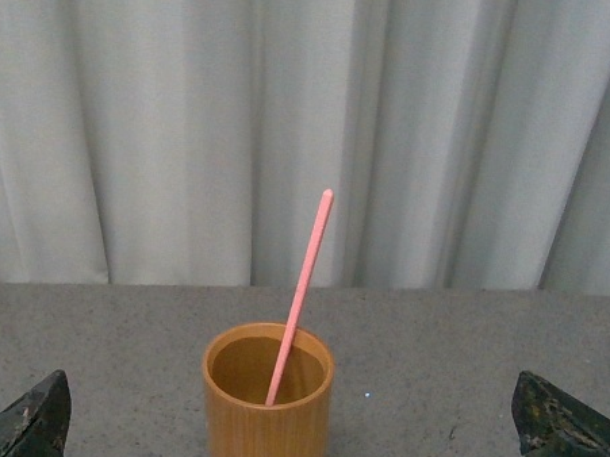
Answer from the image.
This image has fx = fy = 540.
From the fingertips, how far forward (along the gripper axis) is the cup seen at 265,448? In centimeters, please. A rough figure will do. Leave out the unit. 15
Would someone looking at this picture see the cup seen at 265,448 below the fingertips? yes
